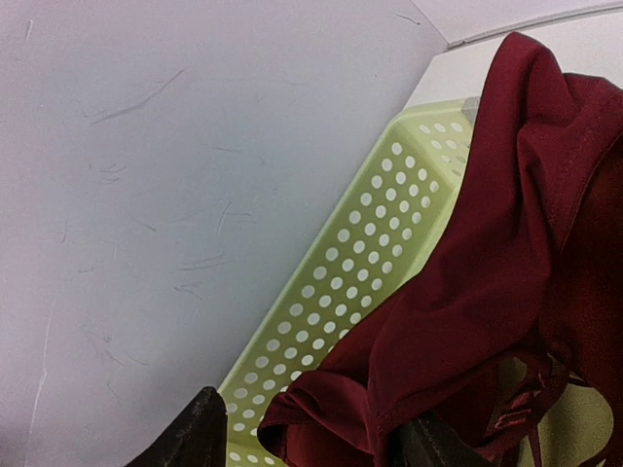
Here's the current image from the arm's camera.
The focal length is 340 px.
Relative to the camera, the basket at [377, 240] sits at a depth of 0.230m.
The gap between the jaw tips and the dark red garment at [527, 170] is about 0.102m.
For the fingers to line up with the basket at [377, 240], the hand should shift 0.050m right.
